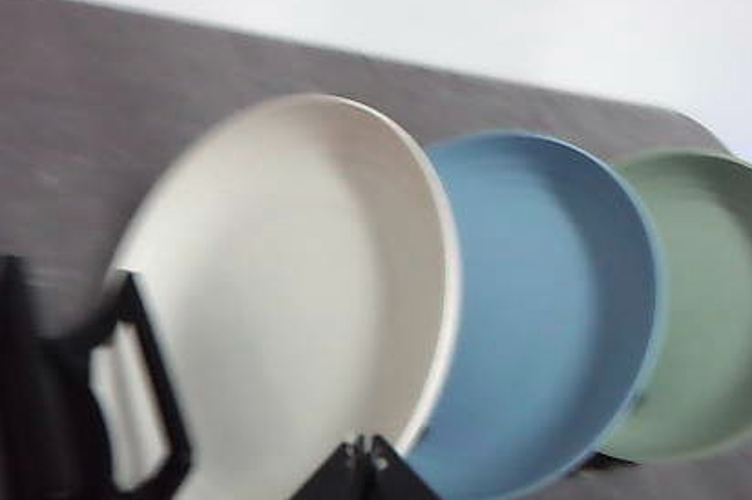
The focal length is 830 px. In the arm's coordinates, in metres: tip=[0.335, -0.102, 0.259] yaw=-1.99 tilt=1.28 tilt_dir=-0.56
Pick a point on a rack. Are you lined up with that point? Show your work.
Rack: pixel (59, 424)
Where the gripper would land if lowered straight down: below the image
Gap right in the image ≈ -0.053 m
Gap up in the image ≈ 0.133 m
Image right, in the arm's axes = (cos(yaw), sin(yaw)) = (cos(-1.99), sin(-1.99)) = (-0.407, -0.913)
Image up, in the arm's axes = (-sin(yaw), cos(yaw)) = (0.913, -0.407)
Move = gap right * image right + gap up * image up = -0.053 * (-0.407, -0.913) + 0.133 * (0.913, -0.407) = (0.143, -0.006) m
Goal = tip + move = (0.335, -0.102) + (0.143, -0.006) = (0.478, -0.108) m
Length of the move = sqrt(0.143^2 + (-0.006)^2) = 0.143 m
Lined up (within 0.02 m)? 0.143 >= 0.02, so no
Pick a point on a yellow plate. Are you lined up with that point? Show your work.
Yellow plate: pixel (296, 287)
Where the gripper would land if lowered straight down: below the image
Gap right in the image ≈ 0.026 m
Gap up in the image ≈ 0.215 m
Image right, in the arm's axes = (cos(yaw), sin(yaw)) = (cos(-1.99), sin(-1.99)) = (-0.407, -0.913)
Image up, in the arm's axes = (-sin(yaw), cos(yaw)) = (0.913, -0.407)
Move = gap right * image right + gap up * image up = 0.026 * (-0.407, -0.913) + 0.215 * (0.913, -0.407) = (0.186, -0.111) m
Goal = tip + move = (0.335, -0.102) + (0.186, -0.111) = (0.521, -0.213) m
Length of the move = sqrt(0.186^2 + (-0.111)^2) = 0.217 m
Lined up (within 0.02 m)? 0.217 >= 0.02, so no
